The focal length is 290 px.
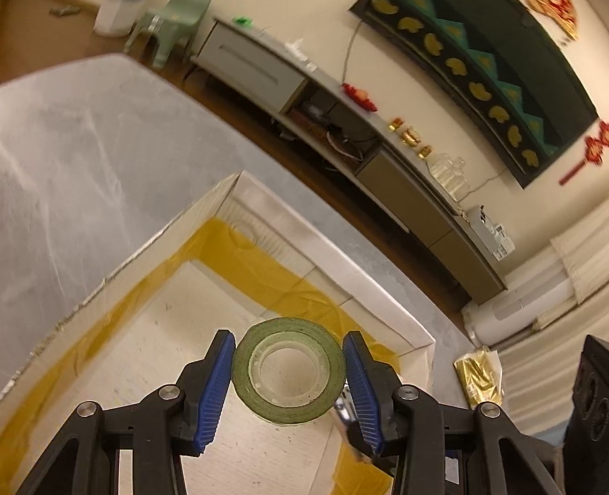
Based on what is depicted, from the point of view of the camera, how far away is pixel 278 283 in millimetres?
245

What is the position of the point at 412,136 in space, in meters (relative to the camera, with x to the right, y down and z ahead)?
(0.630, -0.644, 1.503)

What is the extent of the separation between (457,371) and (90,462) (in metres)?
0.578

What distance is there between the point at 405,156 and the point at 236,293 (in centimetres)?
128.0

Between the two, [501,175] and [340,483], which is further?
[501,175]

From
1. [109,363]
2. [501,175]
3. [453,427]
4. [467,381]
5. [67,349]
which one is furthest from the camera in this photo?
[501,175]

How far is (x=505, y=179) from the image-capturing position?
4.803 feet

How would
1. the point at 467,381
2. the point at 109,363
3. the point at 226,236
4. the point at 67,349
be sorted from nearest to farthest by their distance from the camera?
the point at 67,349, the point at 109,363, the point at 226,236, the point at 467,381

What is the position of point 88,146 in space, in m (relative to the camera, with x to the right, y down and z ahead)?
(-0.259, -0.128, 0.263)

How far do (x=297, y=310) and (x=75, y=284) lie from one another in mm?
202

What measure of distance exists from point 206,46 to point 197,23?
1.066 feet

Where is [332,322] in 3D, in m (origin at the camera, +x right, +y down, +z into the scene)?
(0.026, 0.067, 0.252)

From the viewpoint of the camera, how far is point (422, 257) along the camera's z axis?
1736mm

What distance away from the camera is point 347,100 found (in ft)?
4.253

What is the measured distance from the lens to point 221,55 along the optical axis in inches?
48.92

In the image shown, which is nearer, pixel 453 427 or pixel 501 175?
pixel 453 427

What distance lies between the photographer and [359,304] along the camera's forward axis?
0.759 ft

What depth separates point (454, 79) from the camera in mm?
1181

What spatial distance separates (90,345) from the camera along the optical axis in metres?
0.122

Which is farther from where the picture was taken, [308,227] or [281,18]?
[281,18]

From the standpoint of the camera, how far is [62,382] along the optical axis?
0.328 ft

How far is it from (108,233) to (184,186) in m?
0.120

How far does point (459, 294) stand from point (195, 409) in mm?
2086
